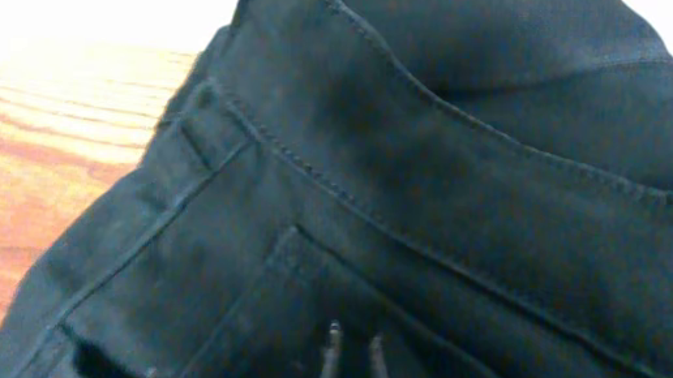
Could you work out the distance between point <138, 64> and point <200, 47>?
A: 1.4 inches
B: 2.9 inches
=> A: 1.4 inches
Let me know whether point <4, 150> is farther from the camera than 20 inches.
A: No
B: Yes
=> A: No
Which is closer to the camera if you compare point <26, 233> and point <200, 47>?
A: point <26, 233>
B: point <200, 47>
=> A: point <26, 233>
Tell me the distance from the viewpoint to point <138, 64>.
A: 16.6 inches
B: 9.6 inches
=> B: 9.6 inches
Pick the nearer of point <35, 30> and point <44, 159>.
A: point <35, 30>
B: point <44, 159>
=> B: point <44, 159>
